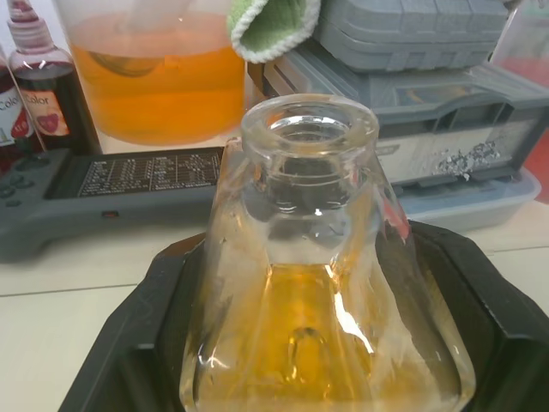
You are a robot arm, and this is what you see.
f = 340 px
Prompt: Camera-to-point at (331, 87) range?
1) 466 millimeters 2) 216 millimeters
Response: 2

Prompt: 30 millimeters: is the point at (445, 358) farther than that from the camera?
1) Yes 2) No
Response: 1

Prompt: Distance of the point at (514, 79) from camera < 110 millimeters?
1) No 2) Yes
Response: 1

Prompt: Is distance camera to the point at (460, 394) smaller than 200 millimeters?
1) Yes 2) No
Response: 1

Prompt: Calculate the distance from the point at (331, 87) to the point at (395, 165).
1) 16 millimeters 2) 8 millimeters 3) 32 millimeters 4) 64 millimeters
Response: 4

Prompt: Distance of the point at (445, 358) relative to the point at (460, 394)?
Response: 7 millimeters

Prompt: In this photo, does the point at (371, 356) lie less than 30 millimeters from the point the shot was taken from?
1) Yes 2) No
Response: 2

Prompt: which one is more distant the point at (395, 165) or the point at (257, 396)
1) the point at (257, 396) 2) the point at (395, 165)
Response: 2

